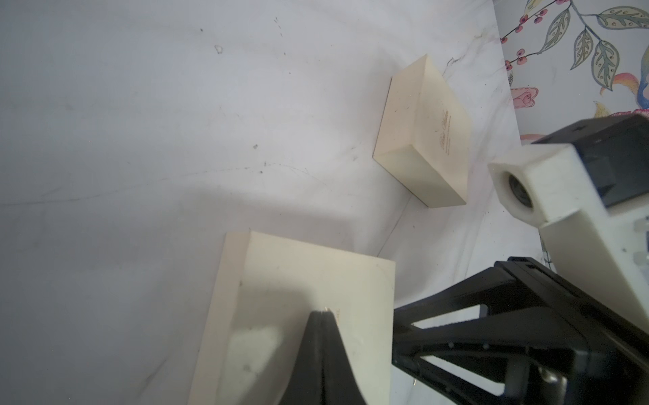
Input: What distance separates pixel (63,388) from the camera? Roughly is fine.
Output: about 3 inches
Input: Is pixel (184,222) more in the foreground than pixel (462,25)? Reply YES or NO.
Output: YES
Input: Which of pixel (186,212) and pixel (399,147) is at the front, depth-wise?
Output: pixel (186,212)
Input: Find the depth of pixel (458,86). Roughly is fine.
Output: about 13 inches
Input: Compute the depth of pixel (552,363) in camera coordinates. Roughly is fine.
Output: about 4 inches
